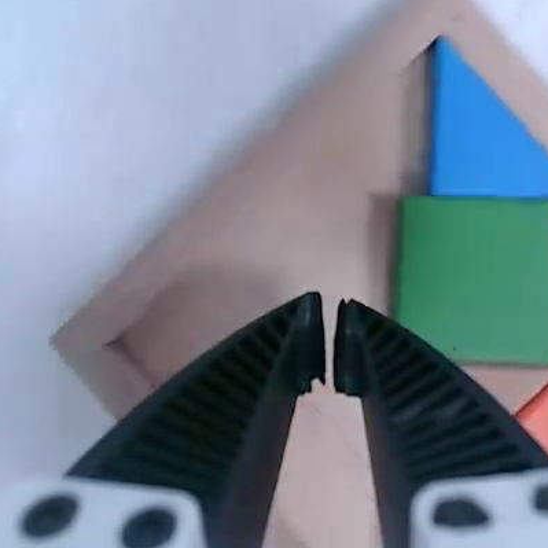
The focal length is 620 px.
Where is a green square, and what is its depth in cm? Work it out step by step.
Position in the image: (482, 260)
Edge pixels: (476, 361), (484, 199)
Span in pixels = √((484 - 476)² + (361 - 199)²) = 162 px
Actual span ≈ 3.5 cm
Distance from the camera = focal length · actual span / span in pixels = 620 · 3.5 / 162 = 13.4 cm
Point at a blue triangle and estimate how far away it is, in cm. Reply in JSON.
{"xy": [485, 153], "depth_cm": 13.1}
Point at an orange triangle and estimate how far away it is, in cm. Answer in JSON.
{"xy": [543, 416], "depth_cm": 13.2}
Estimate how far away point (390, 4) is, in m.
0.138
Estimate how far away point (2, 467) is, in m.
0.146
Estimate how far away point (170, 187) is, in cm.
14.1
